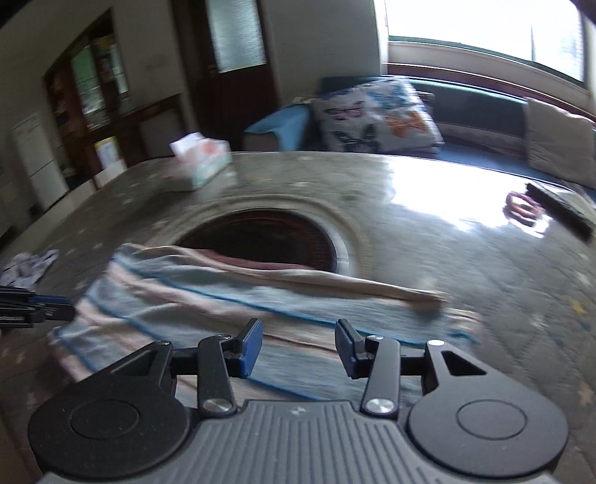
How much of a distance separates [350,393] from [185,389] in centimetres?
13.0

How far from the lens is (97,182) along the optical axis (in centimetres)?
212.6

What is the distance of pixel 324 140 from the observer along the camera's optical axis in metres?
1.410

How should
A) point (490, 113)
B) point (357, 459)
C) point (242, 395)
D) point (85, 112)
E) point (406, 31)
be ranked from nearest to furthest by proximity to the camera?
1. point (357, 459)
2. point (242, 395)
3. point (490, 113)
4. point (406, 31)
5. point (85, 112)

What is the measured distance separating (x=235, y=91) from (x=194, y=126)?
0.515m

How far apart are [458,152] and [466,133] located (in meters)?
0.232

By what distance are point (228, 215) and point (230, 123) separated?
221.8cm

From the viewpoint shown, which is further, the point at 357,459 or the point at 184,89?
the point at 184,89

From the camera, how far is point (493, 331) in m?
0.198

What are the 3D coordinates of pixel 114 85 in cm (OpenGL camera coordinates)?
(-220.3, 207.1, -228.3)

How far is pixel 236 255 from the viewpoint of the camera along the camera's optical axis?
32.6cm

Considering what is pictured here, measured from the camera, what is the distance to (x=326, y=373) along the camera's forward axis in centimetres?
19.3

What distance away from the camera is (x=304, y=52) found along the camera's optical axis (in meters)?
1.546

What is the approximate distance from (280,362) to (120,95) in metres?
3.239

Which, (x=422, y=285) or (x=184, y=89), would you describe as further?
(x=184, y=89)

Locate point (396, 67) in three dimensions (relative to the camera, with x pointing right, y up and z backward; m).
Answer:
(0.709, 1.373, -1.559)

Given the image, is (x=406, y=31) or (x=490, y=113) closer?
(x=490, y=113)

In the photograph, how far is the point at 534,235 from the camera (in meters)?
0.279

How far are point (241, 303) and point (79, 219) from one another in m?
0.549

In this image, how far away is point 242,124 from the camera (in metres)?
2.190

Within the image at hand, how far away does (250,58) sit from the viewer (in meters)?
1.924

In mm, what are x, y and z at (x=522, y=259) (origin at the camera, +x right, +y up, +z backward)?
(270, -1, -254)

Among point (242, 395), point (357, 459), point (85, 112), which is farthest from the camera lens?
point (85, 112)
